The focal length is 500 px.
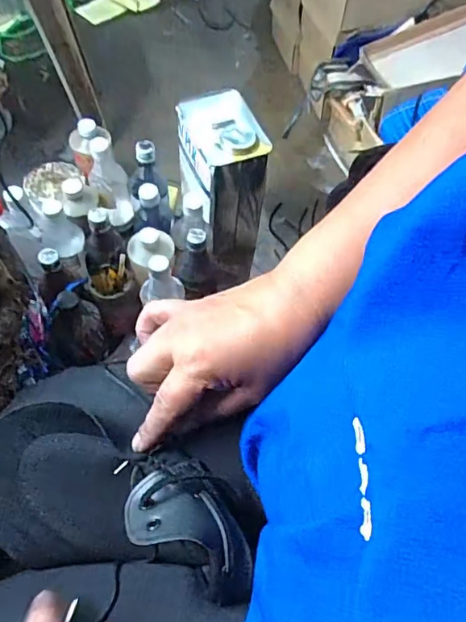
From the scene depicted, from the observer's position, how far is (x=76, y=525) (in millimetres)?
319

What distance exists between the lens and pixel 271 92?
1218 millimetres

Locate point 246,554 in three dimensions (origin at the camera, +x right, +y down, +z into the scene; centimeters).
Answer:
(0.8, 14.6, 28.4)

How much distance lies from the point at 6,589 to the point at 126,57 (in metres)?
1.195

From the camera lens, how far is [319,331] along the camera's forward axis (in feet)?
0.991

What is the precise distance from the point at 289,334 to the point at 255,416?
54 mm

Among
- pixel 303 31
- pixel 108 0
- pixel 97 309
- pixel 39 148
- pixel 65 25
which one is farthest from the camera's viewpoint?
pixel 108 0

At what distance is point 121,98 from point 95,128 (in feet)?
1.012

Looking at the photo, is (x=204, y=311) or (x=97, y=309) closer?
(x=204, y=311)

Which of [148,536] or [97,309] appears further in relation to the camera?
[97,309]

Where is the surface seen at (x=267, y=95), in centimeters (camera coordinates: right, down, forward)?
(7.8, -48.9, 121.5)

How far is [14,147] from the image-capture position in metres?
1.035

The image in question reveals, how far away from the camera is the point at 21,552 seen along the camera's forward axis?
1.045 feet

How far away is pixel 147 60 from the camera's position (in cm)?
125.0

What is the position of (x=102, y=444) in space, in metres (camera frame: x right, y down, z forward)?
(-0.085, 0.087, 0.317)

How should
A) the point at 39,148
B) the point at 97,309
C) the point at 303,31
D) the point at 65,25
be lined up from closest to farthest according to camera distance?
the point at 97,309 → the point at 65,25 → the point at 39,148 → the point at 303,31

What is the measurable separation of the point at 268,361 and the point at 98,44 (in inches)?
45.29

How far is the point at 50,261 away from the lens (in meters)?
0.712

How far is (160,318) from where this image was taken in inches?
13.39

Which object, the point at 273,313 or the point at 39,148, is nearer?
the point at 273,313

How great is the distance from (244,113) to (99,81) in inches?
19.74

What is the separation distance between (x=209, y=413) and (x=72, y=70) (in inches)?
33.35

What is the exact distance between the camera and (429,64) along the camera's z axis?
3.464 ft
